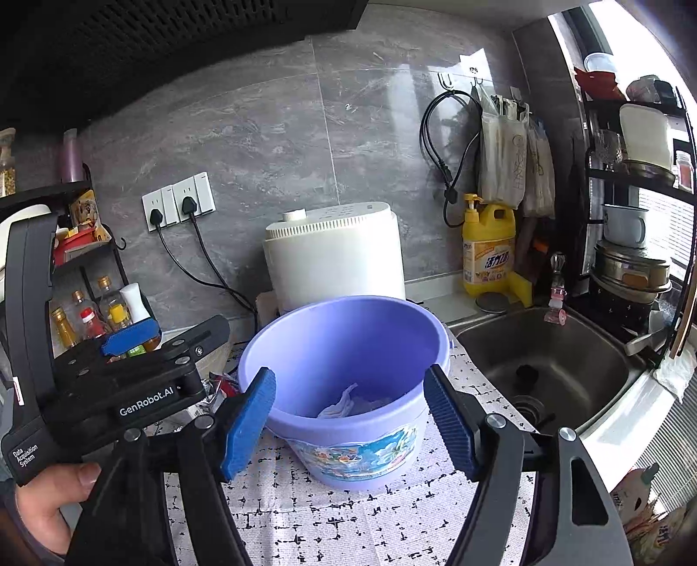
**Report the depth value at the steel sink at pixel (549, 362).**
0.494 meters

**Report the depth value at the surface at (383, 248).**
0.345 meters

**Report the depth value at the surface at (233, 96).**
0.400 meters

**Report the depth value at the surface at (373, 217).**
0.330 meters

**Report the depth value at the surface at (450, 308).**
0.577 meters

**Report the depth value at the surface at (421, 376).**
0.271 meters

